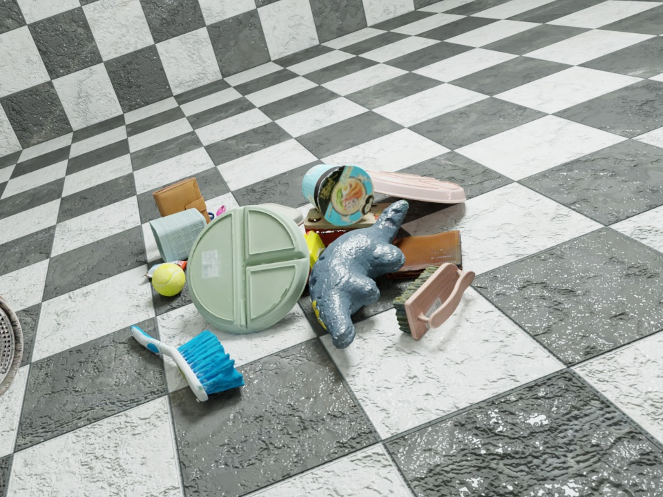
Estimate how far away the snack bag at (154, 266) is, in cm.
134.1
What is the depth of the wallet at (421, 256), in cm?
107.8
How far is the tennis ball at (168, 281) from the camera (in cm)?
124.9
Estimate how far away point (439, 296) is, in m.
0.909
